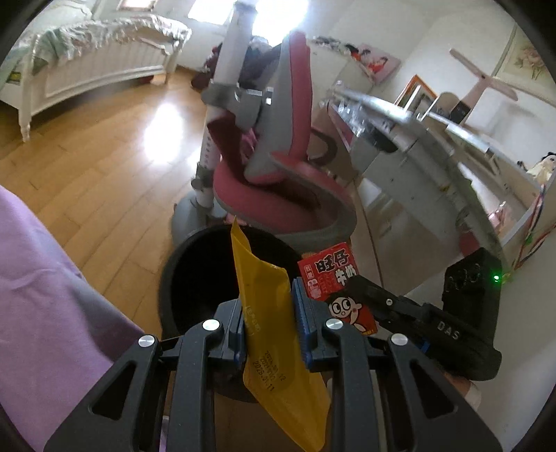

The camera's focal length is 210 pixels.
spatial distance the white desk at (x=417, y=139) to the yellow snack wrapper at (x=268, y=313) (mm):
278
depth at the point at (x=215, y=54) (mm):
1818
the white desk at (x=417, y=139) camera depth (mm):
216
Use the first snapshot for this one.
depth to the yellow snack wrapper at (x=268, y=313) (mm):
92
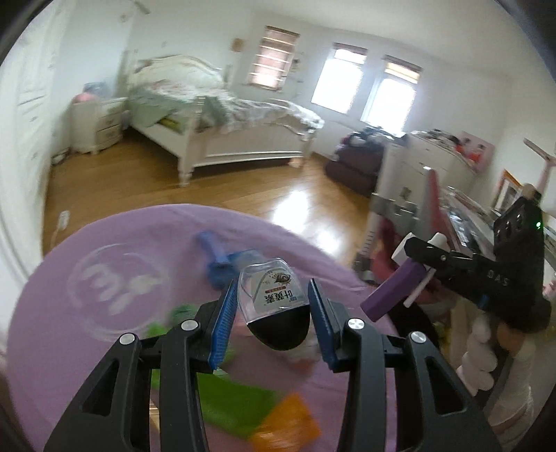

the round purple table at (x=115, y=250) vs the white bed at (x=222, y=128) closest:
round purple table
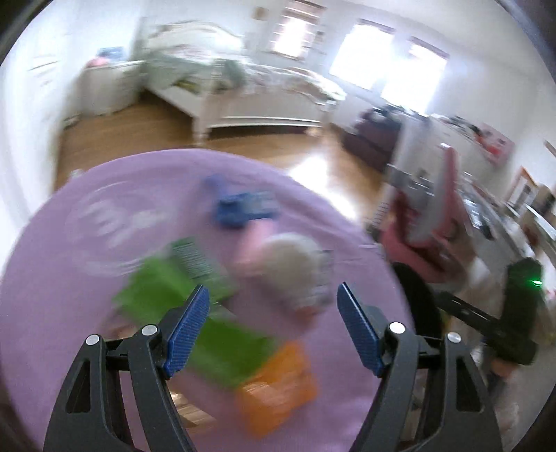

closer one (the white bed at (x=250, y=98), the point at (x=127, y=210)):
point at (x=127, y=210)
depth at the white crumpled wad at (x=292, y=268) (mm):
205
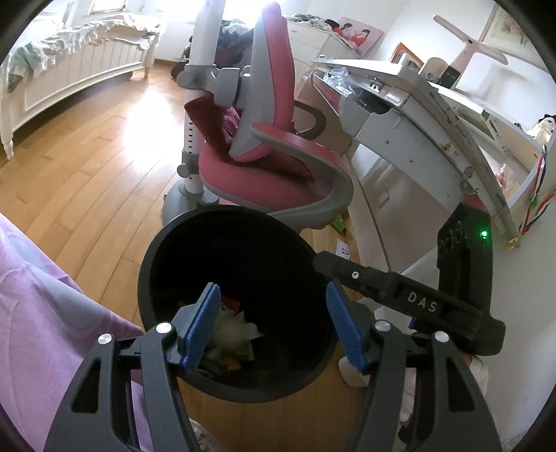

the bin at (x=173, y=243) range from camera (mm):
269
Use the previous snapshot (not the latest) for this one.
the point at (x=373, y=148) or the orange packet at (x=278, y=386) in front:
orange packet at (x=278, y=386)
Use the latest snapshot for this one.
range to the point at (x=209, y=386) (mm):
165
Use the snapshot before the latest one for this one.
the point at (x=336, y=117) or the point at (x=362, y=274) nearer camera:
point at (x=362, y=274)
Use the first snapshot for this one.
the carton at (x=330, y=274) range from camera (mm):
185
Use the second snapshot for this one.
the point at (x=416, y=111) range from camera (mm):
2347
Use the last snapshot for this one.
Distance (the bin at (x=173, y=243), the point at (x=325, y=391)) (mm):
730
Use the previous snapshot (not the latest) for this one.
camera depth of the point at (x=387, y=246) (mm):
748
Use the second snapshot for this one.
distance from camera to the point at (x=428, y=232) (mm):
571
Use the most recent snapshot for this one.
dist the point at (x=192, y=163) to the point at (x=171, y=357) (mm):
649
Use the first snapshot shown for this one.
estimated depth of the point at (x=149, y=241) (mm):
736
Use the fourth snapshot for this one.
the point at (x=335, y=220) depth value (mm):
1247
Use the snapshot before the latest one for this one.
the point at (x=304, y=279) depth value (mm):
208
